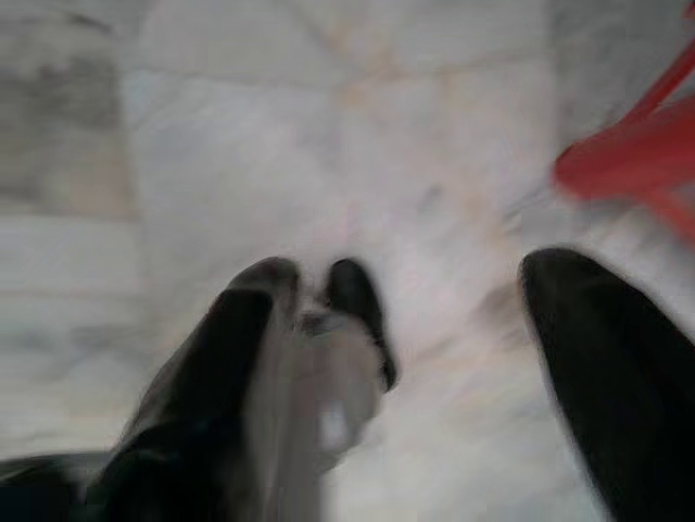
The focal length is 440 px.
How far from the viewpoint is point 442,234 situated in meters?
0.598

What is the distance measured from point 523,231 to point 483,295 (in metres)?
0.102

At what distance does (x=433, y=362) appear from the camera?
61.8cm

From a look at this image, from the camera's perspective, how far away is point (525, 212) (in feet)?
1.938

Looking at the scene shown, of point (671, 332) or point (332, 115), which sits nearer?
point (671, 332)

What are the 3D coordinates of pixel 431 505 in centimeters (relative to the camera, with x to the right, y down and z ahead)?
(12.4, 36.5, 63.6)

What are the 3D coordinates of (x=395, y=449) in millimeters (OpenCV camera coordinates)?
(70, 280, 630)

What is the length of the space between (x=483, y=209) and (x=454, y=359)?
212mm

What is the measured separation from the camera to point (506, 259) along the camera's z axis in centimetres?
59.8

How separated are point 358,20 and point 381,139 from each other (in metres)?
0.156

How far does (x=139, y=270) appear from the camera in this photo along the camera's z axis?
0.627 m

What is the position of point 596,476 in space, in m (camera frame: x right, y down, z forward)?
(0.042, 0.038, 0.074)

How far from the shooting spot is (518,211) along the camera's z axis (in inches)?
23.27

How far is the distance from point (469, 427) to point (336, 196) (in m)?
0.378

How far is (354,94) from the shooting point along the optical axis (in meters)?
0.582

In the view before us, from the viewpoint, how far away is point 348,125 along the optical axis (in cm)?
58.7

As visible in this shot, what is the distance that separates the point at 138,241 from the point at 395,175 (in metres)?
0.376

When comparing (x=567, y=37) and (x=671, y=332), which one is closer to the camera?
(x=671, y=332)

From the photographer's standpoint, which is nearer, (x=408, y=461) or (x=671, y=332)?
(x=671, y=332)

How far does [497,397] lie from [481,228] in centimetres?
23.9

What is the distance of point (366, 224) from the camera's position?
23.69 inches
